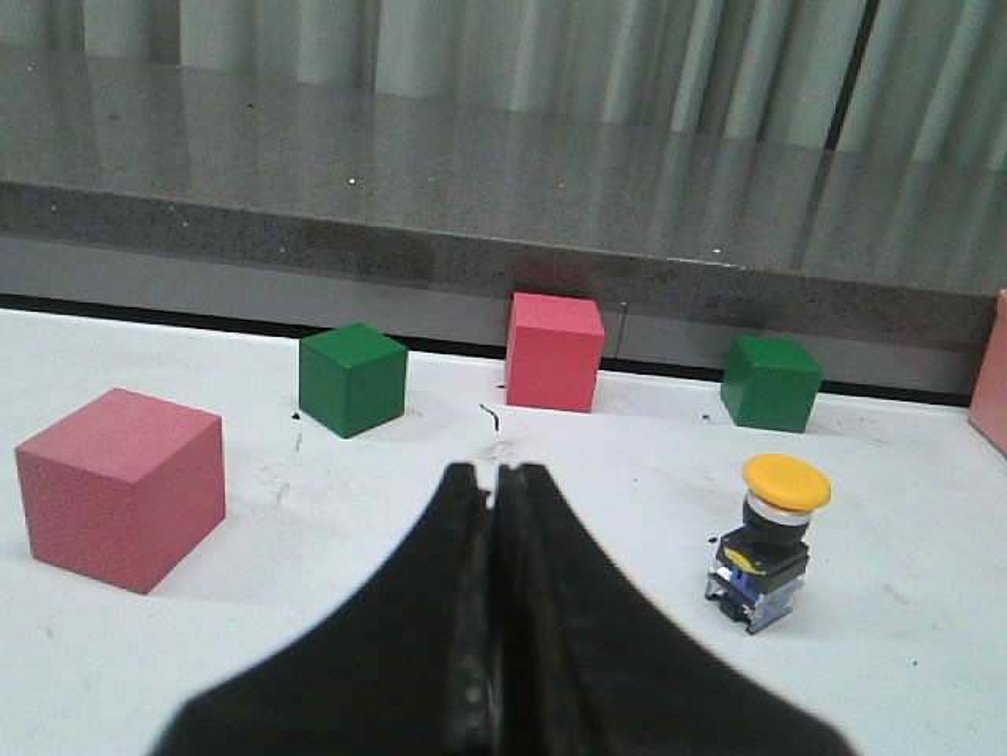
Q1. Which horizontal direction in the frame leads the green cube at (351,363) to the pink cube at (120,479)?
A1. Left

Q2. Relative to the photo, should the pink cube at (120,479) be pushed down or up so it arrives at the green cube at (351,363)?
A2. Up

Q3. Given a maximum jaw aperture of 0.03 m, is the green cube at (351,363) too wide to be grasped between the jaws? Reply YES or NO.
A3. YES

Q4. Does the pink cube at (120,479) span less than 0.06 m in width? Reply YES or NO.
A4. NO

